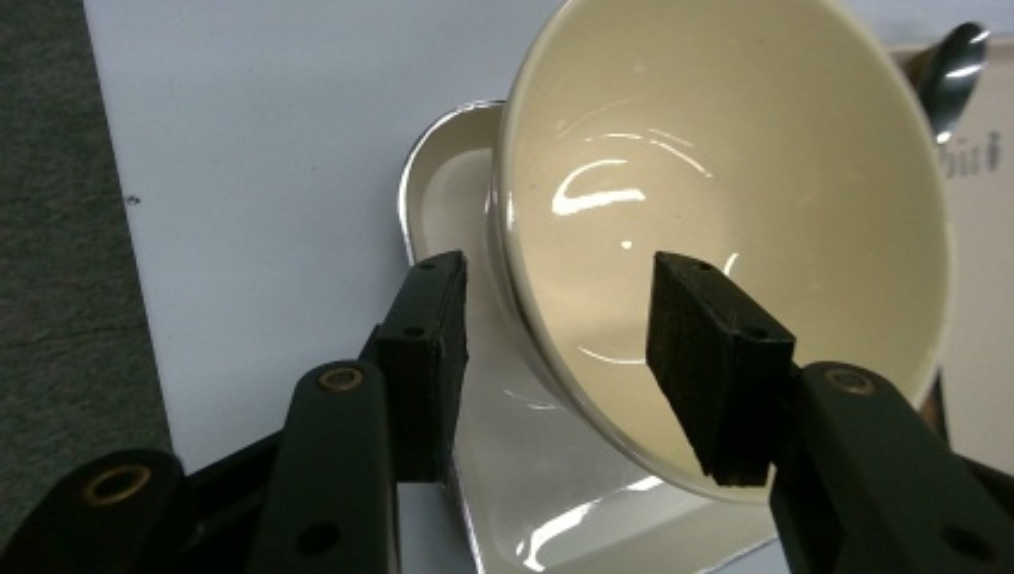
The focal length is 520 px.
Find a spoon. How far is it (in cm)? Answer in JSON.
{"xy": [945, 68], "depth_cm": 21.1}
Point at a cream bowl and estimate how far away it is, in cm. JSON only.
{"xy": [716, 139], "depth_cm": 16.0}
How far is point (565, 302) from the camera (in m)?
0.16
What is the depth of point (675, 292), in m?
0.09
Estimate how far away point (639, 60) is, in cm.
13.9
